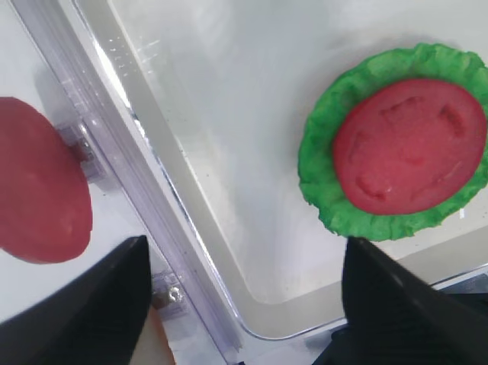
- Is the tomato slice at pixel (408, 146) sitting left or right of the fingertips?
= right
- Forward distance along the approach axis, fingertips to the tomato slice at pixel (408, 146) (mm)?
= 87
